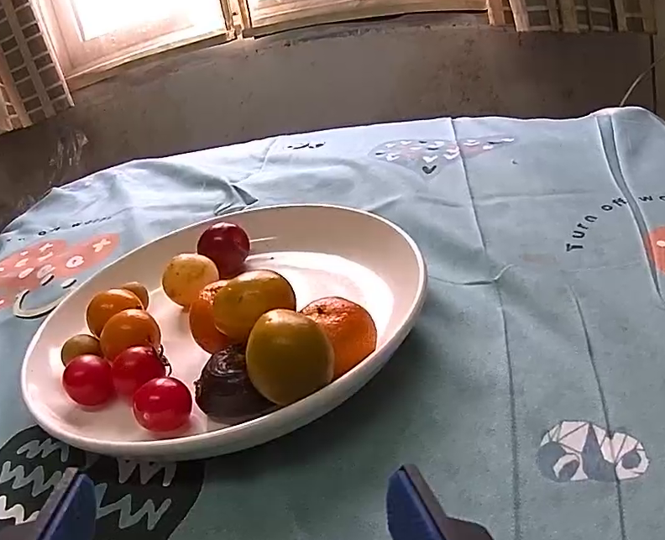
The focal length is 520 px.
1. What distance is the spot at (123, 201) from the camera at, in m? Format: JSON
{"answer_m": 0.606}
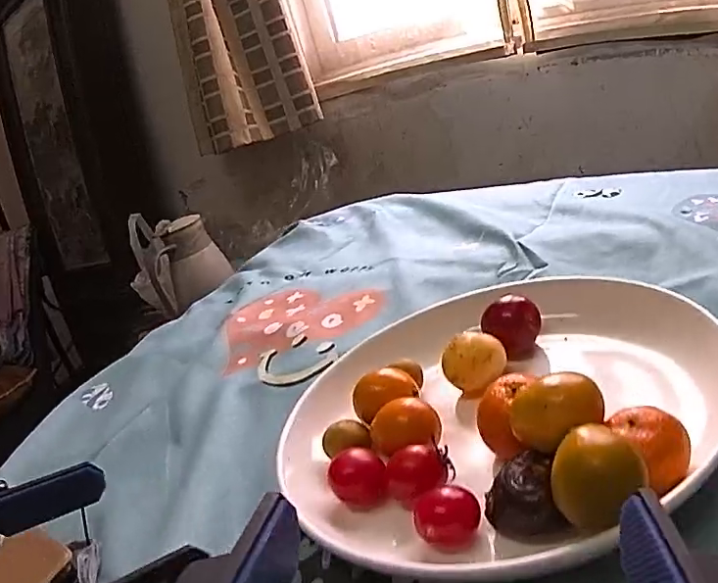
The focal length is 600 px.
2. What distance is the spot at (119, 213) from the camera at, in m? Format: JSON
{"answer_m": 1.594}
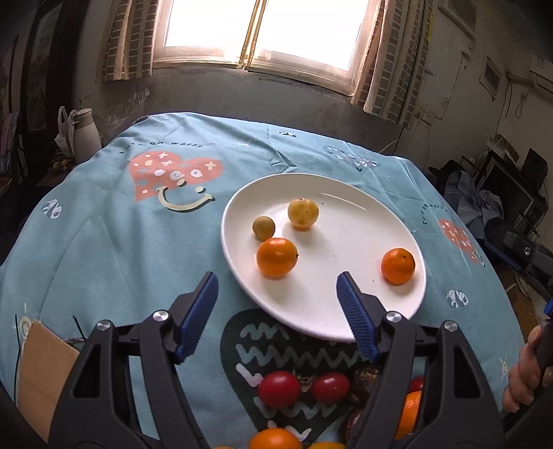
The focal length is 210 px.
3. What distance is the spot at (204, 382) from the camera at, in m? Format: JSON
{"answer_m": 0.118}
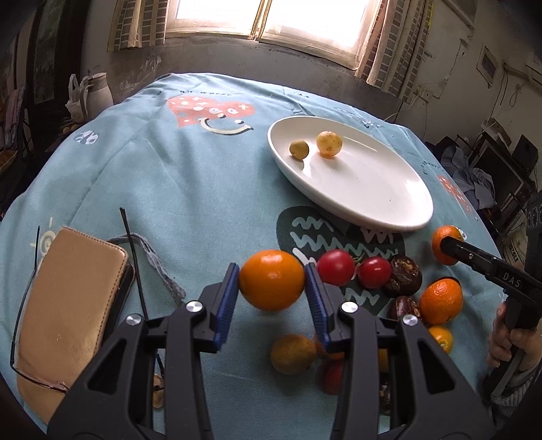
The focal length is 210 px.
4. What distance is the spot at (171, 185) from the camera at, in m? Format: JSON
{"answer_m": 0.183}
